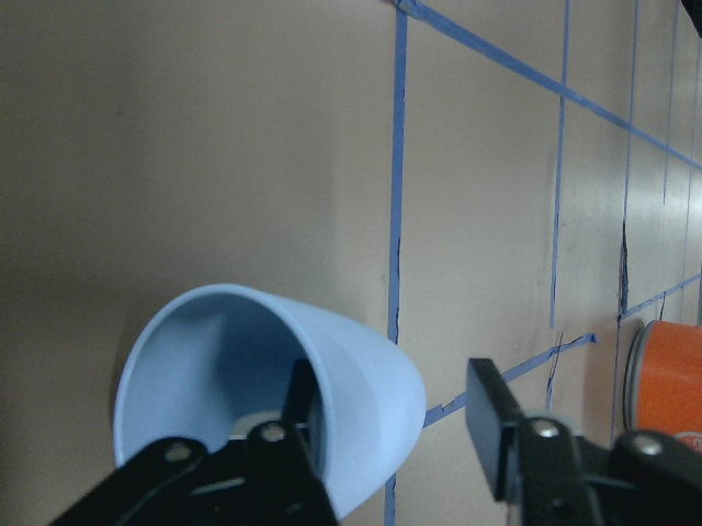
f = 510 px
Prompt: Of the two, the spot at x=159, y=505 and the spot at x=52, y=267, which is closest to the camera?
Response: the spot at x=159, y=505

Prompt: how about the spot at x=320, y=181, is it farther than 0.6 m from the camera
Write 1 for yes and 0 for no.
Response: 0

Prompt: camera to the spot at x=484, y=241 distance pls
I need it in meters. No need to be exact.
Response: ~0.36 m

Prompt: how far away is the spot at x=37, y=251 from the camera in this shot
I need it in meters. No need to be exact.
Response: ~0.15 m

Prompt: i need the depth for the spot at x=626, y=125
I need it in meters. No need to be exact.
Response: ~0.61 m

Prompt: Please report the distance between the lens and the spot at x=125, y=106. I need it in meters. No need to be exact.
Response: ~0.17 m

Prompt: If I drew a straight line from the spot at x=484, y=241 to the spot at x=37, y=251, how long would it be (meters)? No need to be exact.
Response: ~0.28 m

